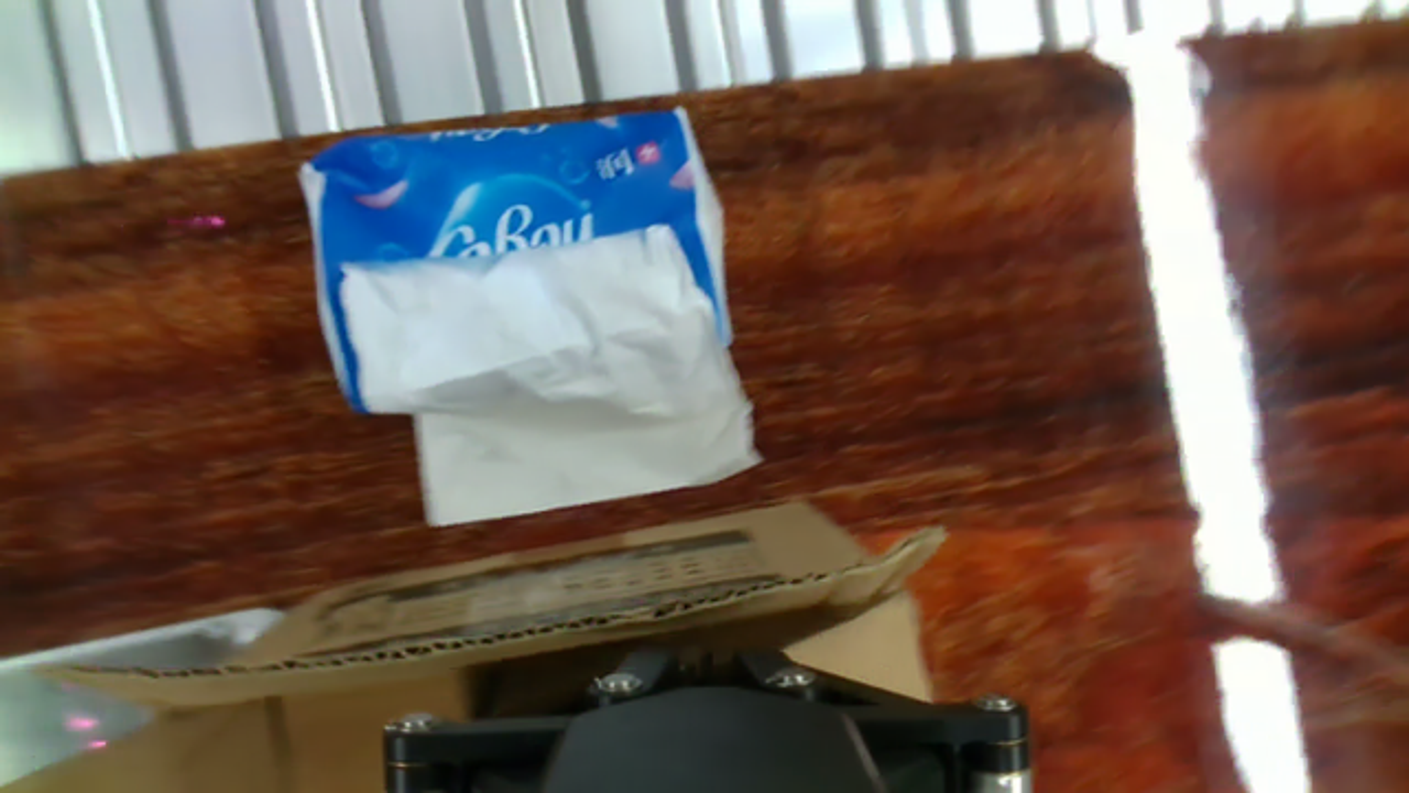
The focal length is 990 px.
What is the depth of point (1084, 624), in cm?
44.5
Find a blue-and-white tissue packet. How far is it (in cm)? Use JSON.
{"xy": [520, 243], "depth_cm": 35.7}
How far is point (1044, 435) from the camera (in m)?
0.440
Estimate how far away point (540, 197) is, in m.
0.357
